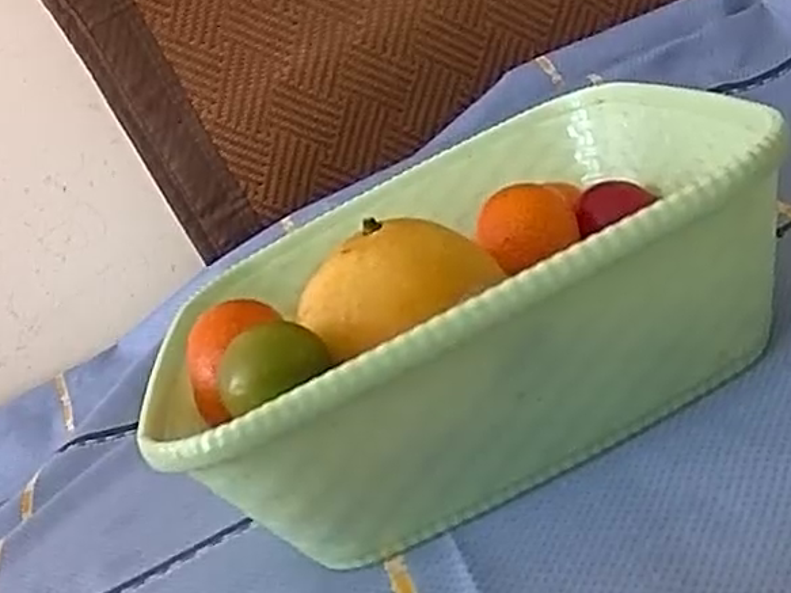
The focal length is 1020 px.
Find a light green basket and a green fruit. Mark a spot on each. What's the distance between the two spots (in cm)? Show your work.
Light green basket: pixel (651, 312), depth: about 21.5 cm
Green fruit: pixel (267, 361), depth: about 23.6 cm
Offset across the image: about 8.6 cm
Depth offset = 23.6 - 21.5 = 2.1 cm
Total distance = sqrt(offset across the image^2 + depth offset^2) = sqrt(8.6^2 + 2.1^2) = 8.9 cm
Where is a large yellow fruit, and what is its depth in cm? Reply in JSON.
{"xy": [395, 274], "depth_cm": 25.0}
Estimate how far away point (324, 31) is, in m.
0.469
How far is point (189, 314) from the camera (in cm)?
33.8
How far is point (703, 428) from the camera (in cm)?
22.3
